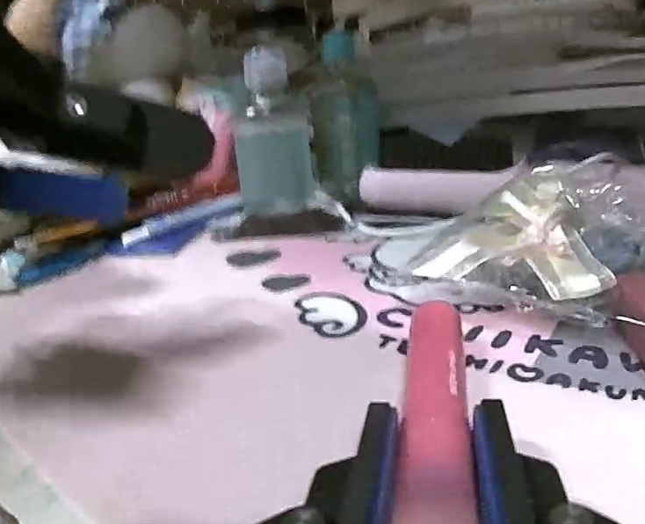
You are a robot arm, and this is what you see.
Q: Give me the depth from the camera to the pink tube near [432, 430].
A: Roughly 11 cm.
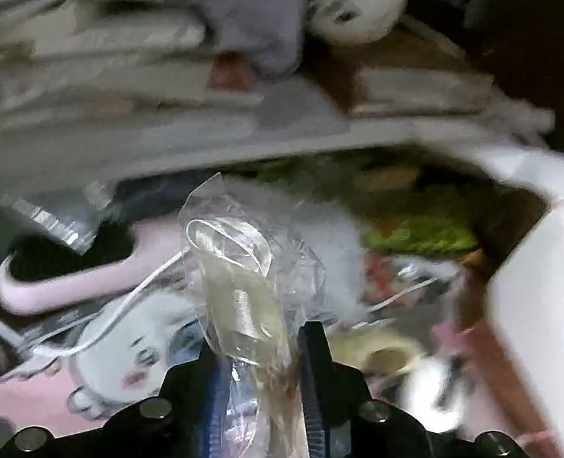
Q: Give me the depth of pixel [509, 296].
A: Roughly 21 cm.
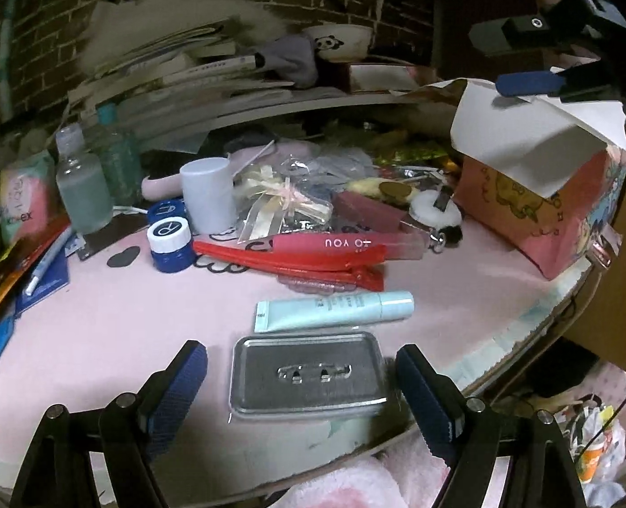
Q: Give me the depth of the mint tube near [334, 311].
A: Roughly 13 cm.
